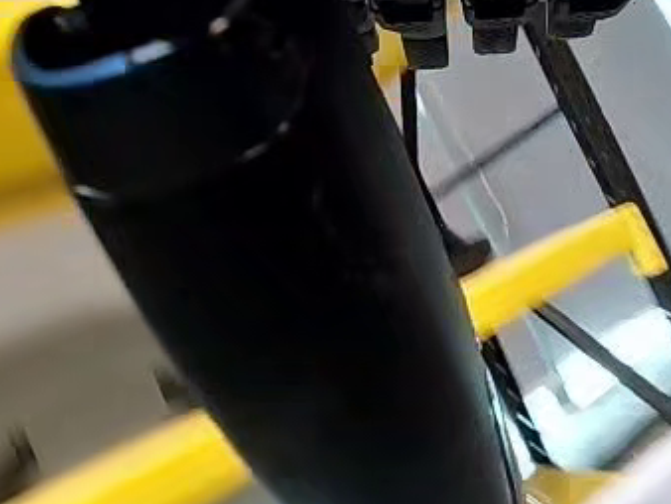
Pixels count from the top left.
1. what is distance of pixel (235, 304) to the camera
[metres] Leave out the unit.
0.067
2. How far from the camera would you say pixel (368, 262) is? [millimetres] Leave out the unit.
66
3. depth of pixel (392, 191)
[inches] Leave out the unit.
2.6
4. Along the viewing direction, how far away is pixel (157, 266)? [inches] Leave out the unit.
2.6
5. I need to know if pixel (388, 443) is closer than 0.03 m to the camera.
No.
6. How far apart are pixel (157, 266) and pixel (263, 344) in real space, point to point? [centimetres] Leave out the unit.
1.4
